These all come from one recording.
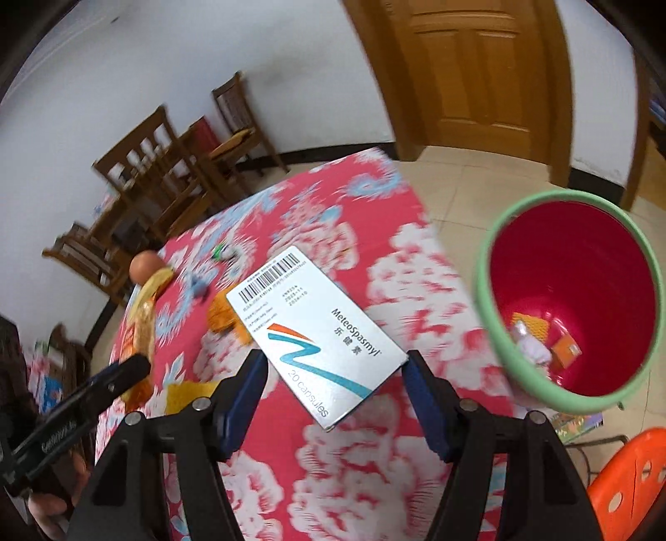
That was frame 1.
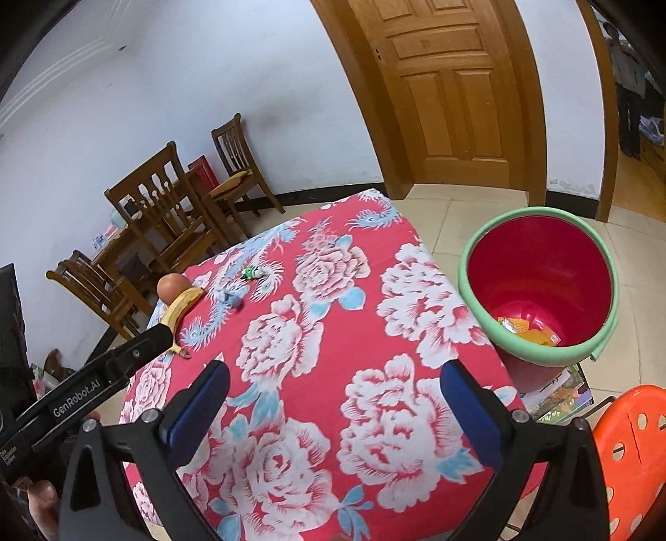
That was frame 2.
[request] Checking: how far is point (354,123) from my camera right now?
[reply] approximately 126.0 cm
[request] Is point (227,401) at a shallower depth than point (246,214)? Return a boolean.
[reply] true
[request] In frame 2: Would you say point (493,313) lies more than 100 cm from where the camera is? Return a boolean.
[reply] false
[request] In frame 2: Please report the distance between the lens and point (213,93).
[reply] approximately 141.8 cm
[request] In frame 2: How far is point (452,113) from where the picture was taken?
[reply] approximately 107.5 cm
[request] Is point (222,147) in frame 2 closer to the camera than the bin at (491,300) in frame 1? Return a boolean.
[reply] false
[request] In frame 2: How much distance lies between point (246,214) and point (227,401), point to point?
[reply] approximately 238.3 cm
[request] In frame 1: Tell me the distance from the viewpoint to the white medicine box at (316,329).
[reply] approximately 11.4 cm
